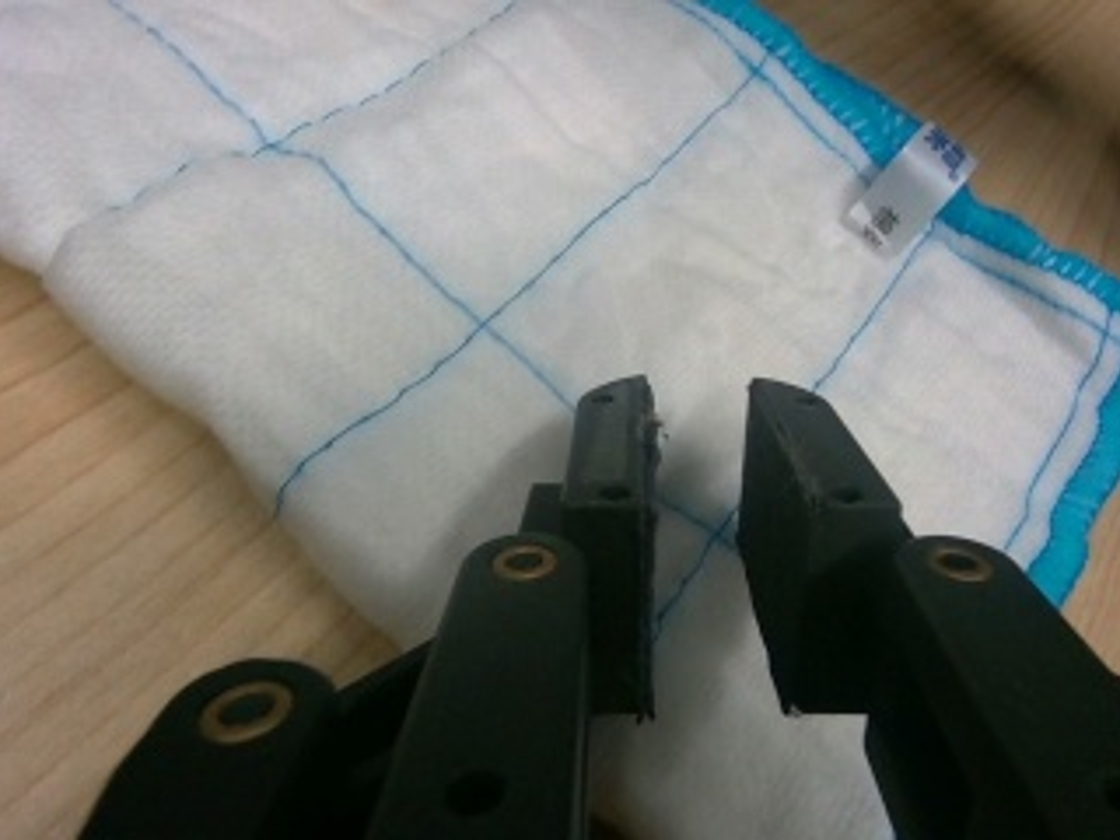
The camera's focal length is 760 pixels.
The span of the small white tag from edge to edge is 1.3 cm.
